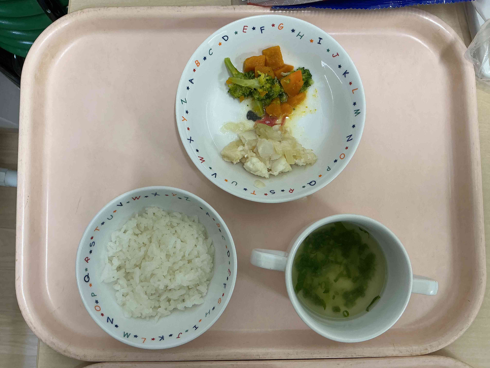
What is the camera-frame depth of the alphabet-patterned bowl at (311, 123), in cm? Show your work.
Edge pixels: (176, 108), (365, 108)
Real size across the view ≈ 15.5 cm
Apparent size = 365 - 176 = 189 px
Focal length ≈ 410 px
Distance from the camera = focal length × real size / apparent size = 410 × 15.5 / 189 = 33.6 cm
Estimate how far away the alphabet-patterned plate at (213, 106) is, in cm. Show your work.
Edge pixels: (175, 108), (365, 108)
Real size across the view ≈ 15.6 cm
Apparent size = 365 - 175 = 190 px
Distance from the camera = focal length × real size / apparent size = 410 × 15.6 / 190 = 33.7 cm
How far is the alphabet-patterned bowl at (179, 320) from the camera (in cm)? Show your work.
Edge pixels: (156, 185), (156, 349)
Real size across the view ≈ 12.8 cm
Apparent size = 349 - 185 = 164 px
Distance from the camera = focal length × real size / apparent size = 410 × 12.8 / 164 = 32.0 cm
